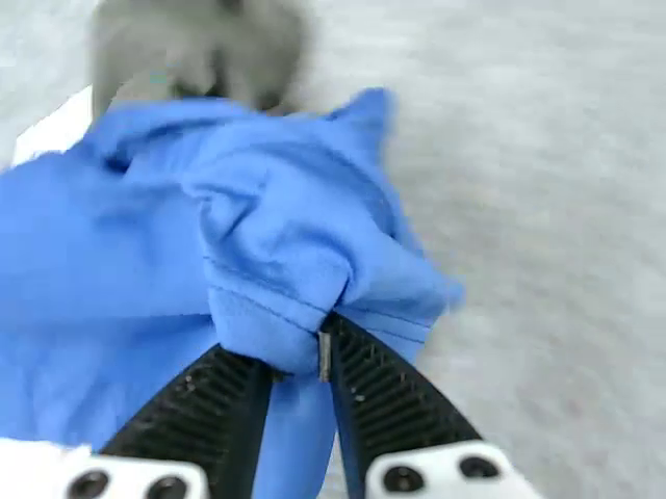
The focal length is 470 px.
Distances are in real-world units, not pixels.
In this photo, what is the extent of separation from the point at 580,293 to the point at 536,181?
0.241 ft

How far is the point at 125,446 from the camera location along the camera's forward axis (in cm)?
8.1

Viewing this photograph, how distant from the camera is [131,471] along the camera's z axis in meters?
0.072

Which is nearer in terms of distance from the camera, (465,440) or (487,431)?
(465,440)

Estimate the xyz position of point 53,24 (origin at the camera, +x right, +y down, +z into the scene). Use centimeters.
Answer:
(-15.8, -12.9, 27.9)

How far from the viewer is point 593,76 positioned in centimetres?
28.6

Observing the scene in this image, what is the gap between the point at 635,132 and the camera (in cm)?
28.8

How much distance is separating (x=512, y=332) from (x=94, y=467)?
0.262 metres

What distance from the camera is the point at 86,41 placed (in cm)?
27.9

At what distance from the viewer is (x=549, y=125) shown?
0.937 ft

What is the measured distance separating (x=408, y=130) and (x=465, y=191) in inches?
1.98

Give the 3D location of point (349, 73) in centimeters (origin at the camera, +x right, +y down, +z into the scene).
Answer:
(1.6, -10.1, 28.0)

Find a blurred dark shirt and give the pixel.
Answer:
(199, 47)

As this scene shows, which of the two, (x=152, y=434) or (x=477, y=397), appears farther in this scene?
(x=477, y=397)

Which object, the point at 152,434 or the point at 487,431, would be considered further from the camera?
the point at 487,431

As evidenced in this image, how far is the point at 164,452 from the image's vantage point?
81 millimetres

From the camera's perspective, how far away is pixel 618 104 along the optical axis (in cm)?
28.7

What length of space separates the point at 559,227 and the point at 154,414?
0.268 m

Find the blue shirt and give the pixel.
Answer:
[260,229]
